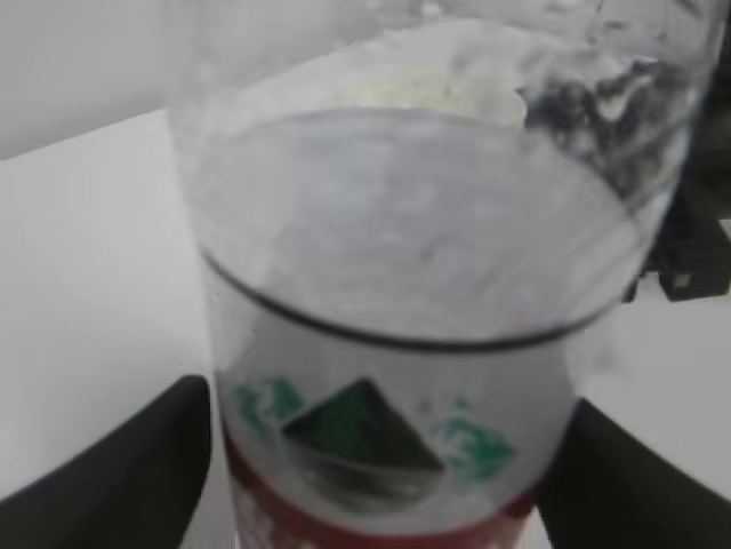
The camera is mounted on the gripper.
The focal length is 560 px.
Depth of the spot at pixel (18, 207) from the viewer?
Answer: around 29.7 cm
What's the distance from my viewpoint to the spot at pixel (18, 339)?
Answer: around 21.8 cm
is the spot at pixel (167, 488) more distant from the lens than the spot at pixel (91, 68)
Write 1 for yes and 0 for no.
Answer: 0
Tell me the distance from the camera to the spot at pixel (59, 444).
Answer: around 17.9 cm
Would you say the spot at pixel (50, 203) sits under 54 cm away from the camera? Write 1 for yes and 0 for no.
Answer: 1
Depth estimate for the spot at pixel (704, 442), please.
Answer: around 19.3 cm
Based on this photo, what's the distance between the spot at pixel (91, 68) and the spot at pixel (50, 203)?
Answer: around 13.5 cm
